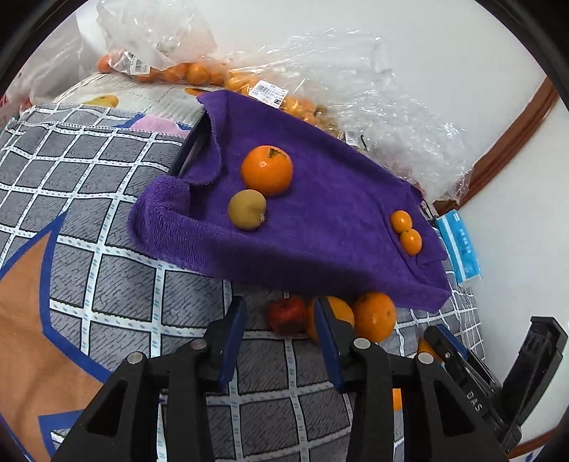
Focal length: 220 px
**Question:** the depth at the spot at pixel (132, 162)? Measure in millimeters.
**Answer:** 135 mm

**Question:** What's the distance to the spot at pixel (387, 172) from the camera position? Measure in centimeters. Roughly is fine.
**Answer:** 30 cm

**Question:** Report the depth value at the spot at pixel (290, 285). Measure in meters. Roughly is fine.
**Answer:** 0.14 m

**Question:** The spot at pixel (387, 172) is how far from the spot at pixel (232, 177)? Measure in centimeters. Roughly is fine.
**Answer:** 25 cm

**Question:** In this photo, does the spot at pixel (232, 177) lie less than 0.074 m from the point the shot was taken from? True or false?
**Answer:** False

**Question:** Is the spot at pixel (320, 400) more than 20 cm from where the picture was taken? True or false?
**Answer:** False

